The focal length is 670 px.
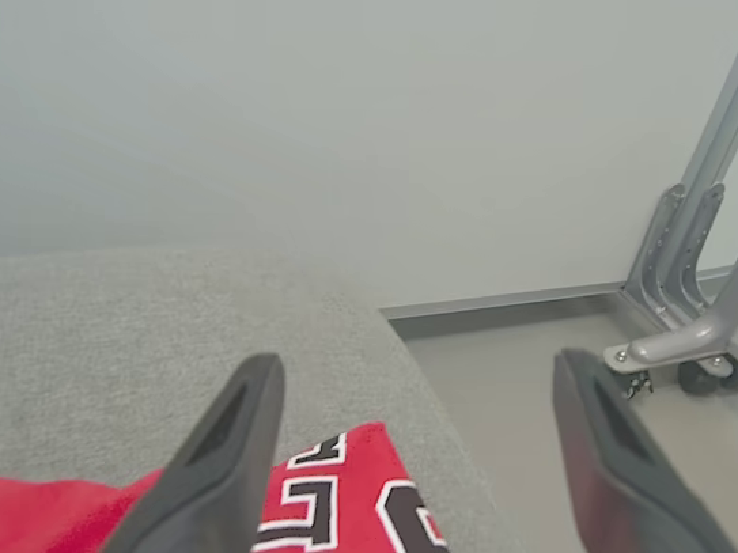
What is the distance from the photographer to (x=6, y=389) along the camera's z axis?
0.264 m

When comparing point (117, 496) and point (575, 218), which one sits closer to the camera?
point (117, 496)

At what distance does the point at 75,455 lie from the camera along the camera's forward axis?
242 millimetres

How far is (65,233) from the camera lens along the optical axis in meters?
0.634

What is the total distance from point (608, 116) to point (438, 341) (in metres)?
0.333

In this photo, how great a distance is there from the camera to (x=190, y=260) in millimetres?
373

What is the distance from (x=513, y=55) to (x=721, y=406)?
51.6cm

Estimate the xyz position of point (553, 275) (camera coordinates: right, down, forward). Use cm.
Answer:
(24.6, -0.1, 88.0)

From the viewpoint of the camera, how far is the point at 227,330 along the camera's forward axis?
318 mm

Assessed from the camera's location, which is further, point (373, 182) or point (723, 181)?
point (723, 181)

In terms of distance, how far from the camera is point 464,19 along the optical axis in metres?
0.640

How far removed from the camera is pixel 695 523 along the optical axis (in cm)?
7.2

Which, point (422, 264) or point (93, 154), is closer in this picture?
point (93, 154)

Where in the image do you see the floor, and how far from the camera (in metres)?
(519, 394), 0.778 metres

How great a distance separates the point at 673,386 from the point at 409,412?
2.242 feet

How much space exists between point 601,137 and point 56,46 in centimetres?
55.9

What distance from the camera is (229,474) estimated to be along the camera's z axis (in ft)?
0.270

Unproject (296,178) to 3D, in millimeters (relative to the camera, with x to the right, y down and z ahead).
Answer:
(-71, -96, 678)
